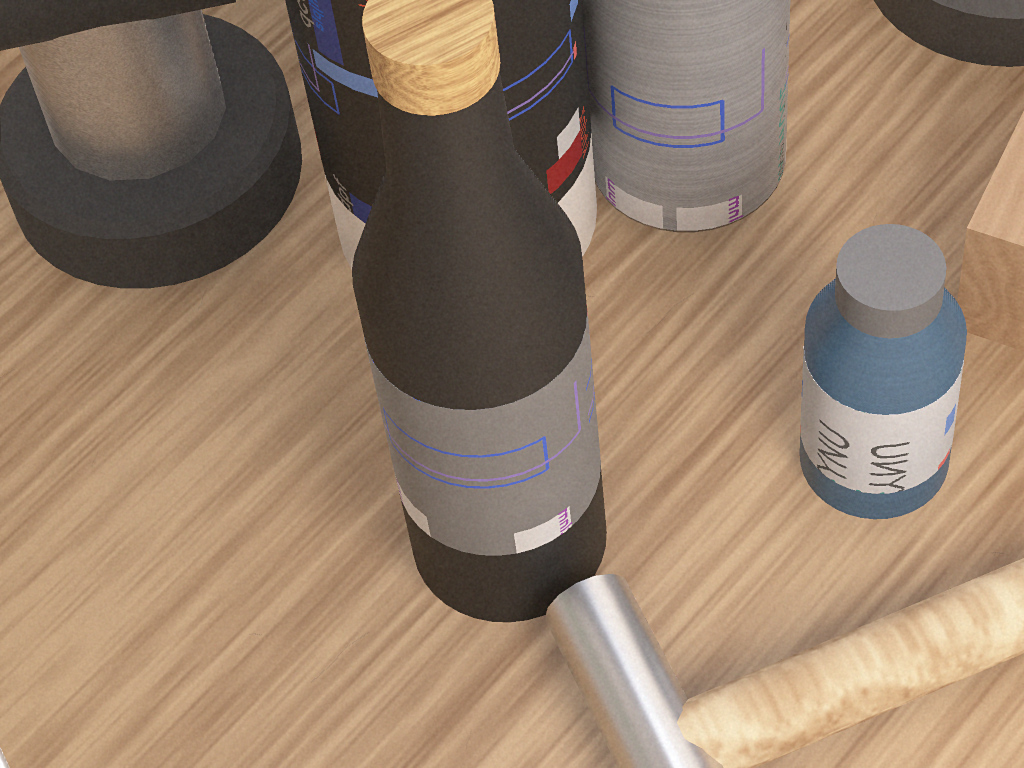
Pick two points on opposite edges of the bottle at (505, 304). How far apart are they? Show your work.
Actual size ≈ 5.8 cm
Edges: (360, 318), (585, 297)
Size in the image = sqrt((585 - 360)^2 + (318 - 297)^2) = 226 px
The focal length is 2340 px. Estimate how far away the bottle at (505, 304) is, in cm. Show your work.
Depth = focal length * actual size / size in the image = 2340 * 5.8 / 226 = 60.1 cm
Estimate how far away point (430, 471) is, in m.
0.641
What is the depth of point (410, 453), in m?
0.641
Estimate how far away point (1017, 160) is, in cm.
72.1
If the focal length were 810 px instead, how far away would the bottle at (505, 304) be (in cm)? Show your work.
Depth = focal length * actual size / size in the image = 810 * 5.8 / 226 = 20.8 cm
